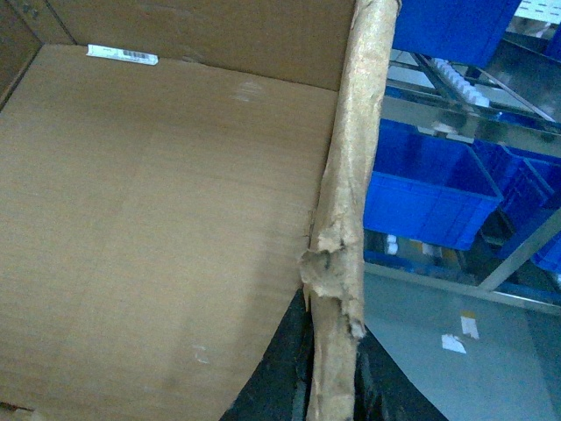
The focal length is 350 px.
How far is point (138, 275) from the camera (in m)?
0.25
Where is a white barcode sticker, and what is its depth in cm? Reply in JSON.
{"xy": [102, 52], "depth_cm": 32.1}
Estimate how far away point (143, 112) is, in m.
0.30
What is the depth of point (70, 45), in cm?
32.6
